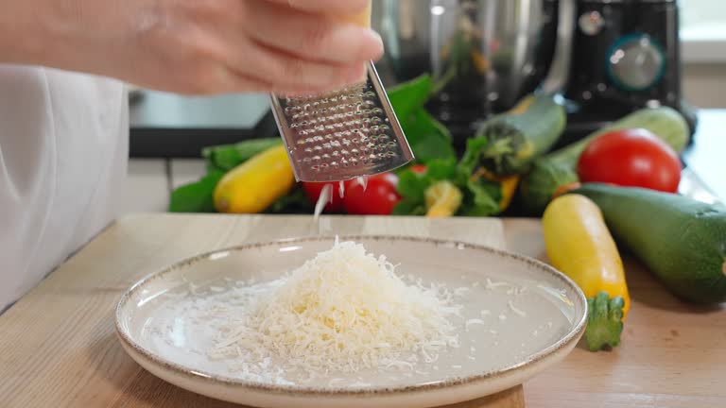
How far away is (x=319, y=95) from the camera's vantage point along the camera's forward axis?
28.9 inches

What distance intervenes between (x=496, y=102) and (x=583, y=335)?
0.86 m

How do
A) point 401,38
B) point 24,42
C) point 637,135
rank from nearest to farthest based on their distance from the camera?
point 24,42 → point 637,135 → point 401,38

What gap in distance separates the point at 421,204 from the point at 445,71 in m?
0.41

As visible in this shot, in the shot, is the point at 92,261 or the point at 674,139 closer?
the point at 92,261

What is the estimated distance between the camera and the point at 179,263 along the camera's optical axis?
31.5 inches

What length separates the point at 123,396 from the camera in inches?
25.1

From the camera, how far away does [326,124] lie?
2.39ft

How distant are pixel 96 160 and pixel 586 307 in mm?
583

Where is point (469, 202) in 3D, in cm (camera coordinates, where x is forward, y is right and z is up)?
(119, 15, 0)

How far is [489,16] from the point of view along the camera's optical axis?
1.46m

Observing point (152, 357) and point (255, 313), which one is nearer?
point (152, 357)

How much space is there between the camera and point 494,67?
59.7 inches

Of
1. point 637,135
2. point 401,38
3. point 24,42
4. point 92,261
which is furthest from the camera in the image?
point 401,38

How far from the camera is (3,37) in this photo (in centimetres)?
52

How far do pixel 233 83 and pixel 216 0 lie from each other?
61mm

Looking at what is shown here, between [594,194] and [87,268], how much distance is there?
24.5 inches

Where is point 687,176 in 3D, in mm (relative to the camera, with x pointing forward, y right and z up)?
(1355, 528, 45)

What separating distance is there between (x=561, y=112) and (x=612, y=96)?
0.24 metres

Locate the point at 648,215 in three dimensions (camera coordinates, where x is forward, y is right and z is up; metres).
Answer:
(0.93, 0.32, -0.01)

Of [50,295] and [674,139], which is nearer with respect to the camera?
[50,295]

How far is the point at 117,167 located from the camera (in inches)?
41.1

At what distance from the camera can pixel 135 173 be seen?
157cm
